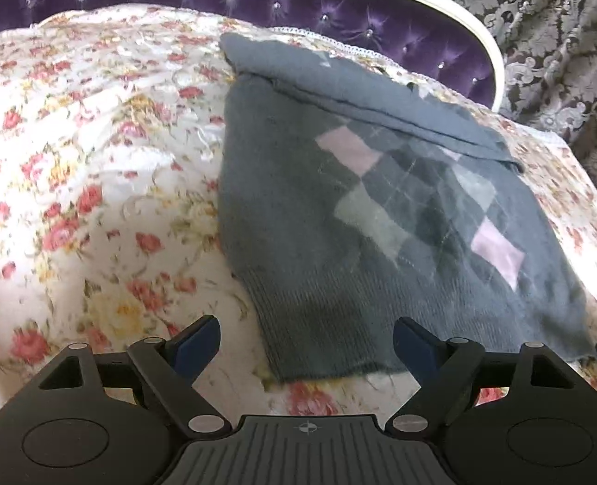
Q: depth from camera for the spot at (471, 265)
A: About 9.2 inches
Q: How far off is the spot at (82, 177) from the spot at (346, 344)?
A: About 7.3 inches
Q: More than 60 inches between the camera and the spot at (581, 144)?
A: No
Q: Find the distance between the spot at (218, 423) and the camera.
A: About 2.4 inches
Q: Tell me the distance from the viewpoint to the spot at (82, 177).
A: About 7.3 inches
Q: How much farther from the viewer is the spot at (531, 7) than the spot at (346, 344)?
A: About 15.4 inches
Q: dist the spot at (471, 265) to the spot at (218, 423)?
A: About 8.9 inches
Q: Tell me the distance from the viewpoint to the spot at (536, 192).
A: About 16.7 inches
